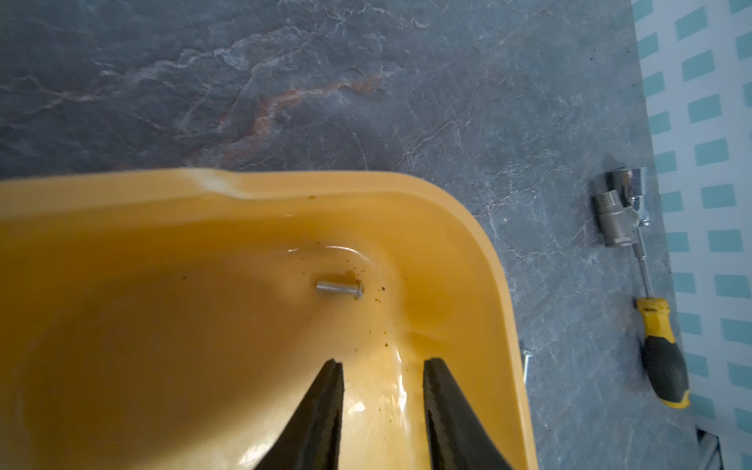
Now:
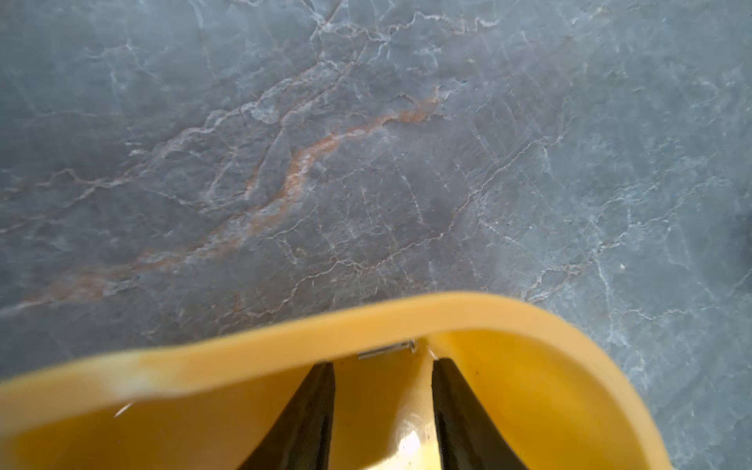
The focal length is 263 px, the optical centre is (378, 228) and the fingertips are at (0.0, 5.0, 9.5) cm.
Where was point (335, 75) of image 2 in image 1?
[298, 40]
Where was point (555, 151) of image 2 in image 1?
[465, 131]
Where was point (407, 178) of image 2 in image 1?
[357, 135]
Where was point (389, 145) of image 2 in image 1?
[343, 107]
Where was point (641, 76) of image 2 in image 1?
[522, 87]
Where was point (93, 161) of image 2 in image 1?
[60, 74]
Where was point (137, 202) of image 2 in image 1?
[109, 119]
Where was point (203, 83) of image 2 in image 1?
[176, 22]
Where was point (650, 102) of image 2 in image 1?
[527, 107]
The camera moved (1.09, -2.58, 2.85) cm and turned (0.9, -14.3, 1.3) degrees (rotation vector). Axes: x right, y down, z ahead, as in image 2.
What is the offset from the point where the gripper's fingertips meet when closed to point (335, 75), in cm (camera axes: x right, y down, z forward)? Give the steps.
In image 1: (298, 40)
Lens distortion: small
Corrected for the turn = (298, 40) rotated by (-0.9, 14.3, -1.3) degrees = (363, 55)
Parallax in x = 363 − 335 = 28 px
Pixels from centre = 363 − 378 = -15 px
Depth = (focal length × move right − pixels from centre × move ahead) ÷ parallax = (263 × 1.09 − (-15) × 2.85) ÷ 28 = (286.67 − (-42.75)) ÷ 28 = 329.42 ÷ 28 = 11.8 cm
Right of the camera ≈ -2.0 cm
Down from the camera ≈ -6.4 cm
Offset = (right, down, depth) − fingertips = (-2.0, -6.4, 11.8) − (0.0, 5.0, 9.5) = (-2.0, -11.4, 2.3) cm
Between the fingers? no
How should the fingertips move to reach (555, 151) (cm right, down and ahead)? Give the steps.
In image 1: (465, 131)
Lens distortion: small, but non-square pixels can throw off triangulation
Estimated depth ≈ 14.2 cm
Right of the camera ≈ 9.6 cm
Down from the camera ≈ -3.9 cm
Offset = (right, down, depth) − fingertips = (9.6, -3.9, 14.2) − (0.0, 5.0, 9.5) = (9.6, -8.9, 4.7) cm
Between the fingers? no
